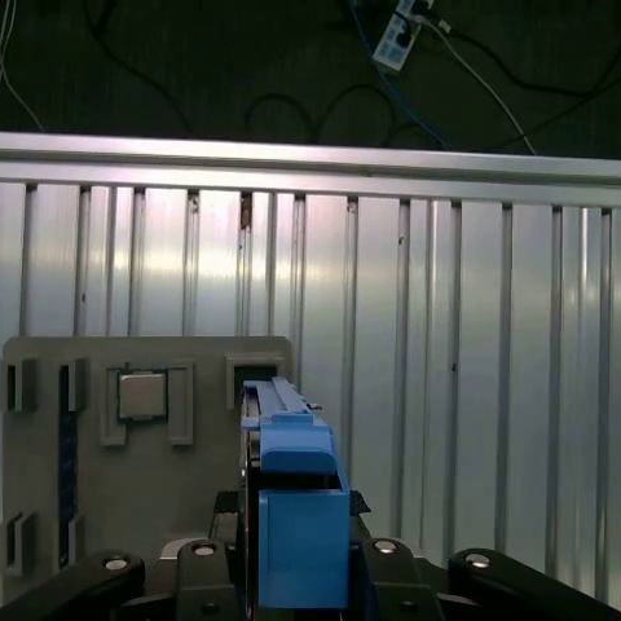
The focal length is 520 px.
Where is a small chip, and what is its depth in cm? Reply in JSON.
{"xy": [142, 393], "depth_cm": 36.0}
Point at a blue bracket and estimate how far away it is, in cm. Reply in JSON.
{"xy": [294, 516], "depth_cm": 11.7}
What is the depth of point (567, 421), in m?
0.388
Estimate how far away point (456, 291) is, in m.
0.394
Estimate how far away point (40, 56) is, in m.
1.209
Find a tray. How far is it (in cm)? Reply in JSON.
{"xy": [48, 492], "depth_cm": 36.1}
